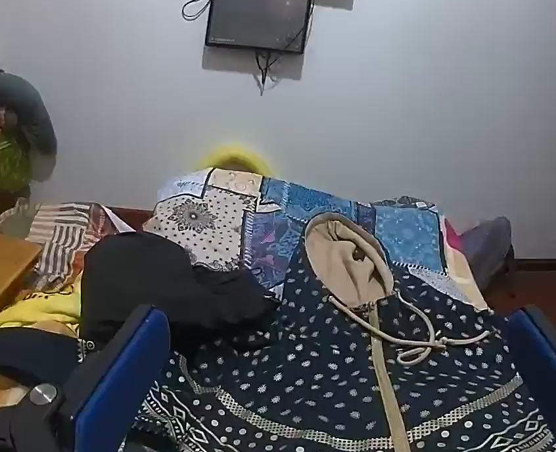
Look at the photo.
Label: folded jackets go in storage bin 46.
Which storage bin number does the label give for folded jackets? Bin 46
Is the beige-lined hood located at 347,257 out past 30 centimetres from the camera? Yes.
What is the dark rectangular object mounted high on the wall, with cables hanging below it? A screen, such as a TV
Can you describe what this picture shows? Clothes, including a dark patterned hooded jacket and a black garment, lie on a patchwork-patterned cloth in a room with a pale wall, with blue gripper jaws at the edges.
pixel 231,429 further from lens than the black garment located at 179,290 No.
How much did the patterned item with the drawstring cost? Can't tell from the photo
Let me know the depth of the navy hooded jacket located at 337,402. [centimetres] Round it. 42 centimetres.
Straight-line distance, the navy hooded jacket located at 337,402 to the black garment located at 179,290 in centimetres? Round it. 26 centimetres.
